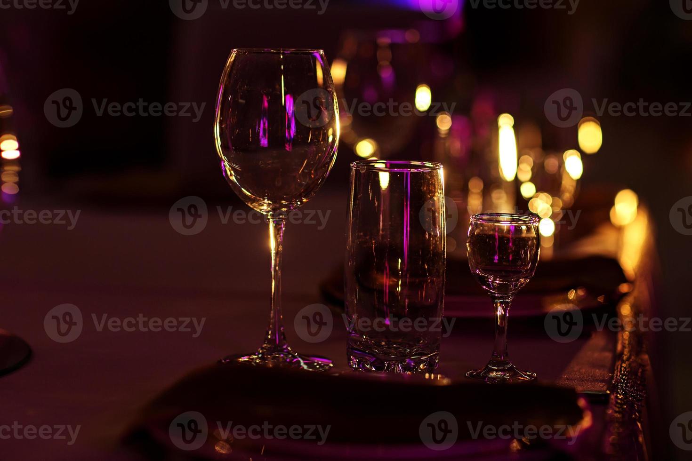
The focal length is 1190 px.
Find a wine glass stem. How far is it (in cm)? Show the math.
Pixel: (276, 286)
Endpoints: (276, 218), (276, 348)
Size in pixels = 348 - 218 = 130 px
True size ~ 9.0 cm
Depth = focal length * true size / size in pixels = 1190 * 9.0 / 130 = 82.4 cm
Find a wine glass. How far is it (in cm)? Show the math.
Pixel: (277, 156)
Endpoints: (275, 51), (277, 363)
Size in pixels = sqrt((277 - 275)**2 + (363 - 51)**2) = 312 px
True size ~ 21.1 cm
Depth = focal length * true size / size in pixels = 1190 * 21.1 / 312 = 80.5 cm
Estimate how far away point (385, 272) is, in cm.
77.7
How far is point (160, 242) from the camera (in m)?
1.126
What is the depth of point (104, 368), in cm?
79.1
